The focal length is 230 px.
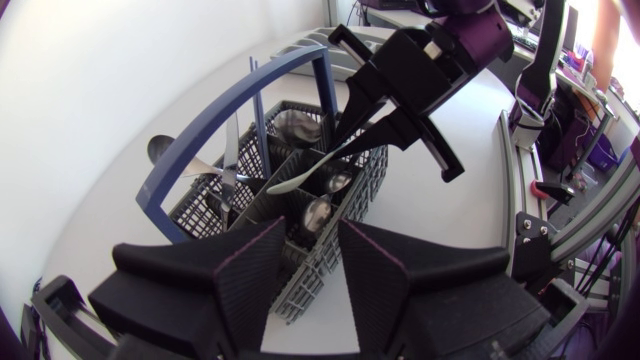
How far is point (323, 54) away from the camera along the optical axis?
0.202 m

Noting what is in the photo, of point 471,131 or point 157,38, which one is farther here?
point 157,38

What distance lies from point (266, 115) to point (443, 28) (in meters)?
0.227

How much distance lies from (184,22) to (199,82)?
22.4cm

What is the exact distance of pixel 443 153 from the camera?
162 mm

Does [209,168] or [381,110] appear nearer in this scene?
[209,168]

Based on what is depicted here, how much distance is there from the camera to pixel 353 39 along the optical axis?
0.568ft

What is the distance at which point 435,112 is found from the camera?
428mm

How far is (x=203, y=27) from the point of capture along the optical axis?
0.617 meters

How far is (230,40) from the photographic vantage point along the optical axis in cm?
74.1

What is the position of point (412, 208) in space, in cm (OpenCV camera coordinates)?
(14.7, 6.5, 29.9)

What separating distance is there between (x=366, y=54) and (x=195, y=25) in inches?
27.69

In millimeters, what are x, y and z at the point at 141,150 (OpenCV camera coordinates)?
(-453, -34, 484)

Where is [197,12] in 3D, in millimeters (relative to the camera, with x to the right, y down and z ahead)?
(-379, -505, 567)

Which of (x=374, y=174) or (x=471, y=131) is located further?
(x=471, y=131)

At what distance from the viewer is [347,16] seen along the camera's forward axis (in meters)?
1.266

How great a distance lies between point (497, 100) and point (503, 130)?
175 millimetres

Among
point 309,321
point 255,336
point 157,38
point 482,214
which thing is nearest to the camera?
point 255,336

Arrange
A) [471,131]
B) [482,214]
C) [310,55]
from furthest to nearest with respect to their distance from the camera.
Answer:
[471,131], [482,214], [310,55]

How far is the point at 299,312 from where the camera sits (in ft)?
0.691

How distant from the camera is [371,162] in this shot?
223mm

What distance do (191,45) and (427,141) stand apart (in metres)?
0.763

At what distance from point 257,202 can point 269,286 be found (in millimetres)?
138
